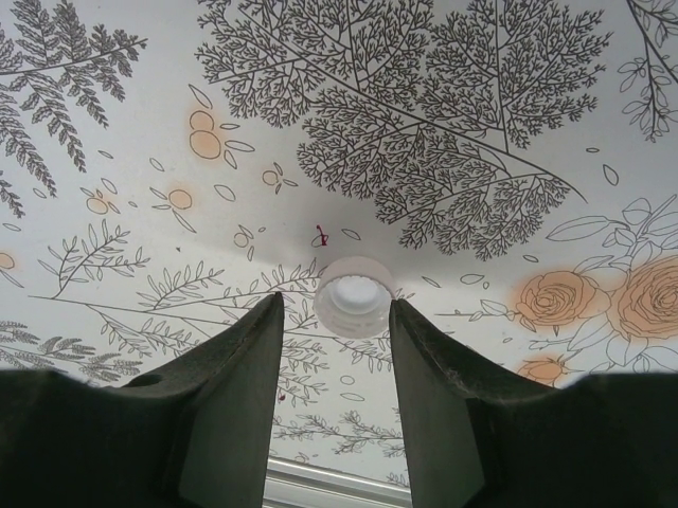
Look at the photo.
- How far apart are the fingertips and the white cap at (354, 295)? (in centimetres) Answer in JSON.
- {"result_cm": 1.3}
